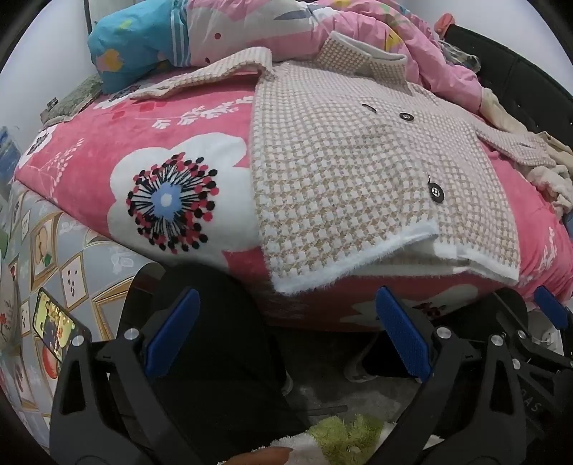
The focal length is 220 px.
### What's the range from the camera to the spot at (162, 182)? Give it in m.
About 0.237 m.

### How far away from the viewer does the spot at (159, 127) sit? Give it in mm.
About 303 mm.

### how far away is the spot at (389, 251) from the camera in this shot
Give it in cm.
About 19.9 cm.

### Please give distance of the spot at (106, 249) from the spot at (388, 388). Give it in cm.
About 80.3 cm.

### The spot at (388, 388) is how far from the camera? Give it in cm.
About 51.8 cm.

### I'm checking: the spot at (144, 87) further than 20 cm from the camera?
Yes.

